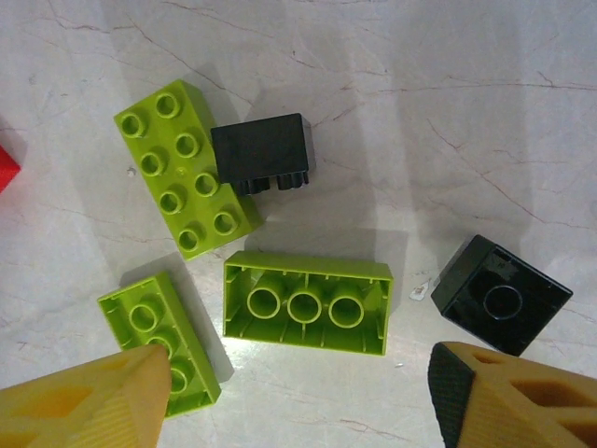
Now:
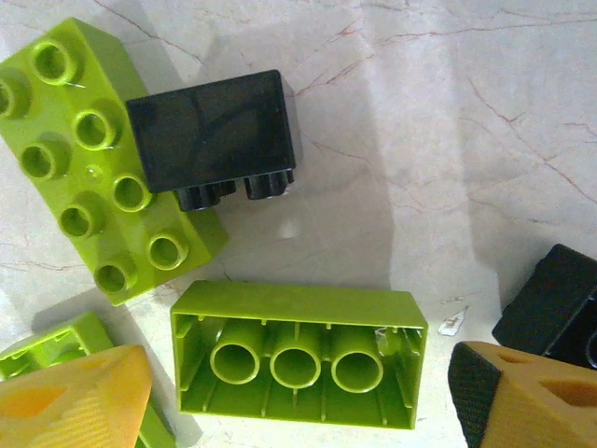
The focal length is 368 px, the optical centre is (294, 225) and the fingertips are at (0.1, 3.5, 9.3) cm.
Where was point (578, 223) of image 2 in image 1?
[507, 219]
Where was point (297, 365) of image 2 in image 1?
[306, 307]
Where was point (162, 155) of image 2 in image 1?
[229, 160]
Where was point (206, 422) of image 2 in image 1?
[241, 350]
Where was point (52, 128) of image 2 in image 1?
[161, 144]
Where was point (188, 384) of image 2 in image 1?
[231, 316]
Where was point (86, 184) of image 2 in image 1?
[176, 179]
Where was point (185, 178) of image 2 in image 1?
[241, 174]
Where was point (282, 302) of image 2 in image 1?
[297, 264]
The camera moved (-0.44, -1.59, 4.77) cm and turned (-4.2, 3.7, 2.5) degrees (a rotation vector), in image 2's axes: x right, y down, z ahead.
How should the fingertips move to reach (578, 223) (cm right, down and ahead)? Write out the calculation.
Match in image 1: (507, 219)
Lens distortion: small
Without the rotation = (507, 219) rotated by (4.2, -3.7, -2.5) degrees = (476, 184)
Parallax in x = 476 - 578 = -102 px
Pixels from centre = 476 - 294 = 182 px
Depth = (focal length * move right - pixels from centre * move ahead) / parallax = (368 * (-0.44) - 182 * 4.77) / (-102) = (-161.92 - 868.14) / (-102) = -1030.06 / (-102) = 10.1 cm
Right of the camera = (x - centre x) * depth / focal length = (578 - 294) * 10.1 / 368 = 7.8 cm
Down from the camera = (y - centre y) * depth / focal length = (223 - 225) * 10.1 / 368 = -0.1 cm
From the fingertips = (right, down, depth) - fingertips = (7.8, -0.1, 10.1) - (0.1, 3.5, 9.3) = (7.7, -3.6, 0.8) cm
Between the fingers? no
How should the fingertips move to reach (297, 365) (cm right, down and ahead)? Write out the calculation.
Match in image 1: (306, 307)
Lens distortion: small
Without the rotation = (306, 307) rotated by (4.2, -3.7, -2.5) degrees = (285, 279)
Parallax in y = 279 - 365 = -86 px
Pixels from centre = 279 - 225 = 54 px
Depth = (focal length * move down - pixels from centre * move ahead) / parallax = (368 * (-1.59) - 54 * 4.77) / (-86) = (-585.12 - 257.58) / (-86) = -842.7 / (-86) = 9.8 cm
Right of the camera = (x - centre x) * depth / focal length = (297 - 294) * 9.8 / 368 = 0.1 cm
Down from the camera = (y - centre y) * depth / focal length = (365 - 225) * 9.8 / 368 = 3.7 cm
From the fingertips = (right, down, depth) - fingertips = (0.1, 3.7, 9.8) - (0.1, 3.5, 9.3) = (0.0, 0.2, 0.5) cm
Between the fingers? yes
